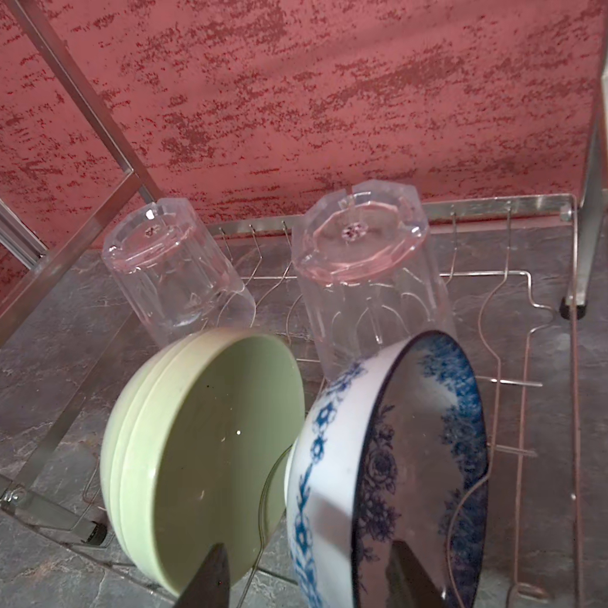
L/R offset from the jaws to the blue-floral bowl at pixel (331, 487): 10 millimetres to the right
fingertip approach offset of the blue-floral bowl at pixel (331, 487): 22 millimetres
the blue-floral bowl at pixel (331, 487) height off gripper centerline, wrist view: 2 millimetres up
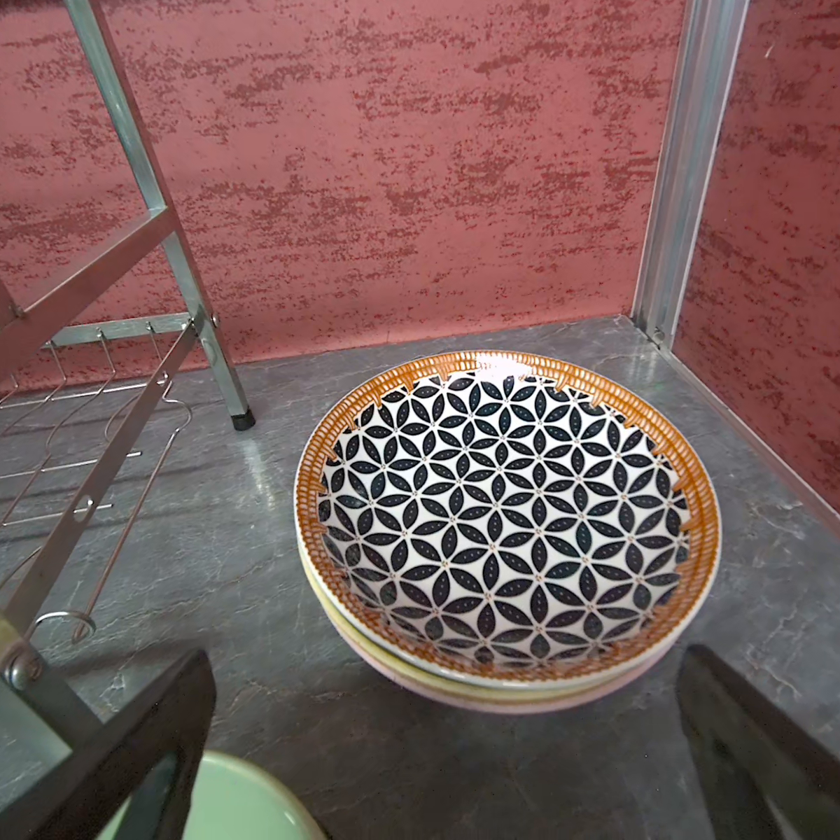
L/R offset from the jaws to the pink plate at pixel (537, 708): 37 millimetres to the right
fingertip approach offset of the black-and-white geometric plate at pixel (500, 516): 140 millimetres
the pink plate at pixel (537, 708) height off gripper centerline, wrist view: 75 millimetres down
